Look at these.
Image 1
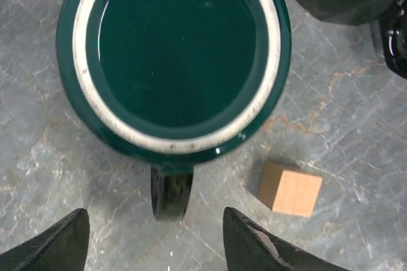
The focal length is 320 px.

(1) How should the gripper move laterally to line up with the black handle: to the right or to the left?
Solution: Right
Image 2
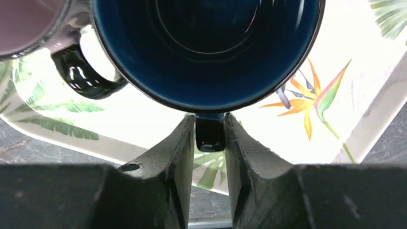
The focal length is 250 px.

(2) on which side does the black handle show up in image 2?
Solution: Left
